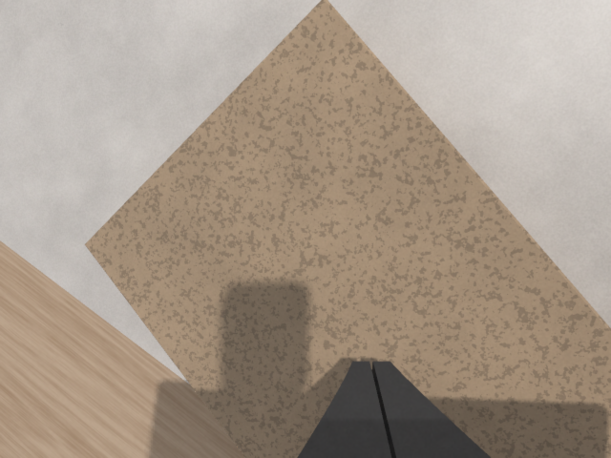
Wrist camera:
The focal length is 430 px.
**Question:** Q: distance between the box seen at (x=352, y=265) and the point at (x=242, y=279) (centimetres)?
**Answer:** 4.1 cm

**Question:** If I'm looking through this camera, how far away is the box seen at (x=352, y=265) (centimetres)?
**Answer:** 14.7 cm

**Question:** Please compare the point at (x=549, y=28) and the point at (x=22, y=232) and say which is nearer to the camera.
**Answer:** The point at (x=549, y=28)

**Question:** How far is the point at (x=192, y=237) from me, looking through this camera (centimetres)?
**Answer:** 16.2 cm

**Question:** How much further from the lens than the point at (x=542, y=256) is the point at (x=163, y=358) (centimetres)?
**Answer:** 7.1 cm

